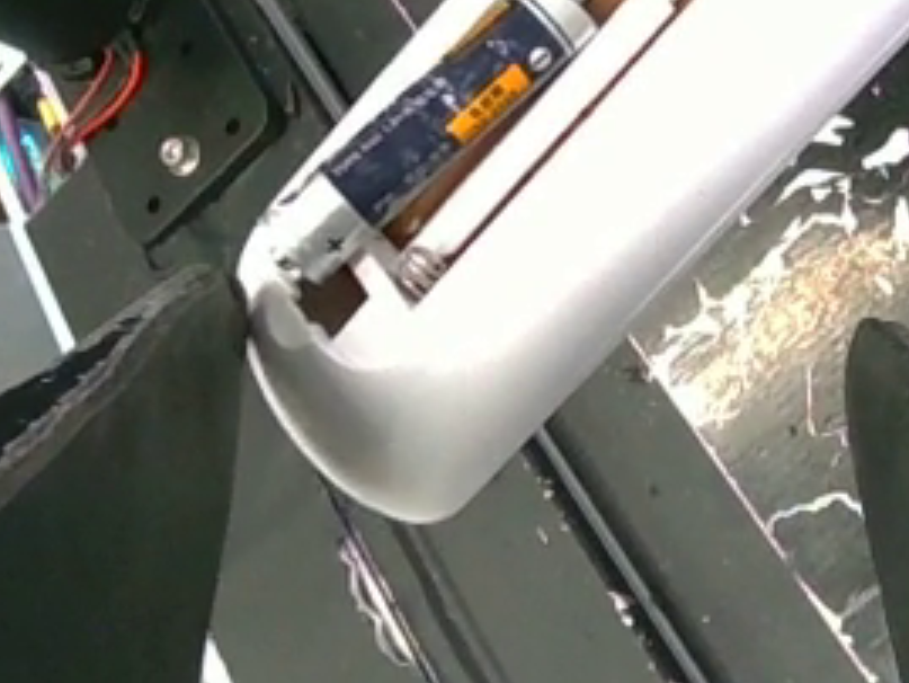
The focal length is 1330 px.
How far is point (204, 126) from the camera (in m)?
0.451
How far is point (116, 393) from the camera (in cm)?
11.2
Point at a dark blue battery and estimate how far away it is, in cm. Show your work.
Pixel: (515, 52)
Edges: (349, 204), (550, 18)
Span in the image = √((550 - 349)² + (204 - 18)²) = 274 px
Actual span ≈ 3.0 cm
Distance from the camera = focal length × actual span / span in the image = 1330 × 3.0 / 274 = 14.6 cm
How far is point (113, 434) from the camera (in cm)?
10.9
